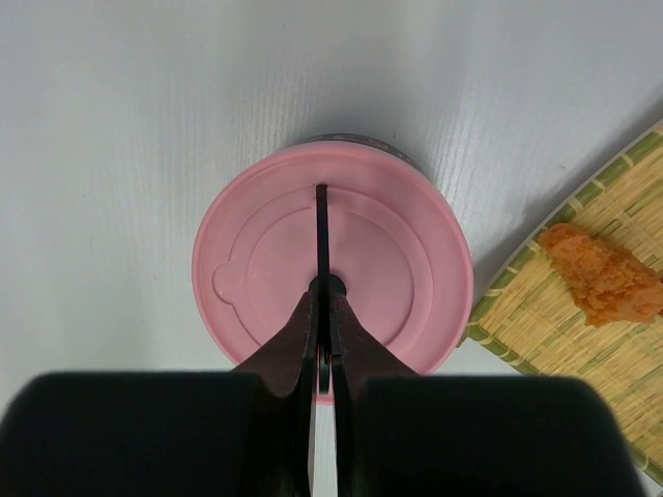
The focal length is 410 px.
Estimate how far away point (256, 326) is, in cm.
18.4
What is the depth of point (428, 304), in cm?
17.2
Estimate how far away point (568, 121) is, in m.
0.204
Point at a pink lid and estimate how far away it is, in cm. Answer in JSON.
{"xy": [399, 254], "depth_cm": 16.4}
